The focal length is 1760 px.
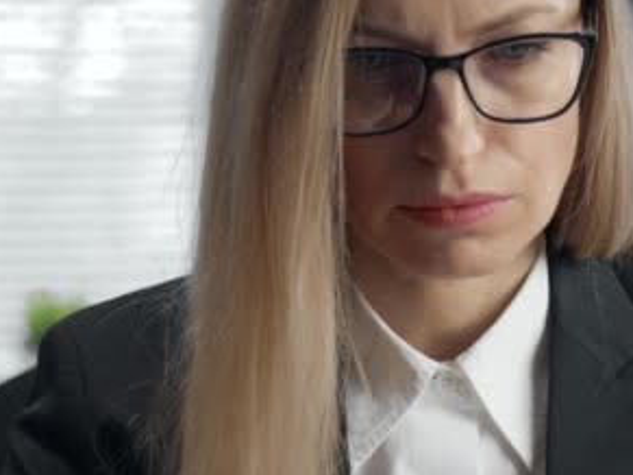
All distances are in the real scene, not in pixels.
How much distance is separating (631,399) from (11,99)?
2483 mm

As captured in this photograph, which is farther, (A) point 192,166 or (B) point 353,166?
(A) point 192,166

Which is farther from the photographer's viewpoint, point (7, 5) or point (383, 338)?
point (7, 5)

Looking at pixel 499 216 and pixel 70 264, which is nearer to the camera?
pixel 499 216

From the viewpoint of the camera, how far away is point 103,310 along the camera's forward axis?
1.26 m

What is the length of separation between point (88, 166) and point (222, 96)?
7.99 feet

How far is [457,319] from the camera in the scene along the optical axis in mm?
1181

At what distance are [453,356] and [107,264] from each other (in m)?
2.37

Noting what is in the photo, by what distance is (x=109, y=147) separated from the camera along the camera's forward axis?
3489 mm

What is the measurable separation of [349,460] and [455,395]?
86 mm

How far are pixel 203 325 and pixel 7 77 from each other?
2.48m

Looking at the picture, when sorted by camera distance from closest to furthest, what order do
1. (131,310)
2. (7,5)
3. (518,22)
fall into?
(518,22) → (131,310) → (7,5)

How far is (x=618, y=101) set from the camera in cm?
113

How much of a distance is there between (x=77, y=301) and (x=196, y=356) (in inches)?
92.8

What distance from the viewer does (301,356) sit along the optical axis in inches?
42.4

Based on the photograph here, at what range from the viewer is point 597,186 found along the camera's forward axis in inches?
46.0

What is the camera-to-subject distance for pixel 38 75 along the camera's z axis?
11.4 ft

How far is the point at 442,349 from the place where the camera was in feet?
3.87

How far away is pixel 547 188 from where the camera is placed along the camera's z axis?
1080 millimetres

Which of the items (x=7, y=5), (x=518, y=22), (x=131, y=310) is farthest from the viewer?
(x=7, y=5)

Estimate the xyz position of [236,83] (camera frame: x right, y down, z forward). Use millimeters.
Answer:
(-49, -93, 1075)

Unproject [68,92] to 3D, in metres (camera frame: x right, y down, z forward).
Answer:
(-0.48, -0.28, 3.49)

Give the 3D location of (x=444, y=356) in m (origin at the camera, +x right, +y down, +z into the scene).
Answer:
(0.09, 0.08, 1.18)
